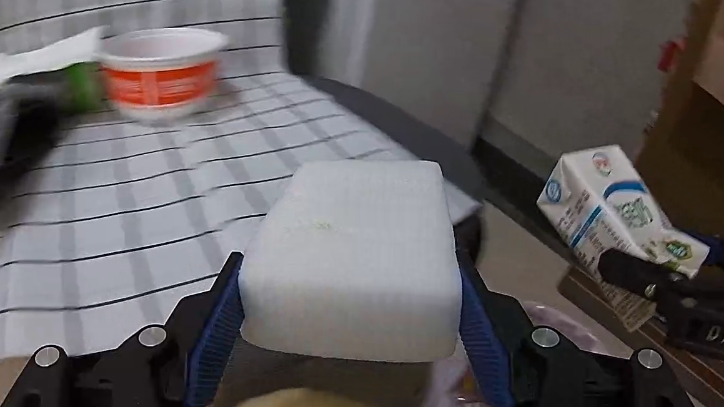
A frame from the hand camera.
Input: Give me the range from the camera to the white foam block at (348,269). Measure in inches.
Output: Around 4.3 in.
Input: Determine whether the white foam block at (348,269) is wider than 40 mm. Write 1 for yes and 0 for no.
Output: 1
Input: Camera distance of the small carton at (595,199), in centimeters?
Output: Roughly 17.9 cm from the viewpoint.
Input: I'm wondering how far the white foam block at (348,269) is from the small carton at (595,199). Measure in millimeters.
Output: Roughly 152 mm in a straight line.
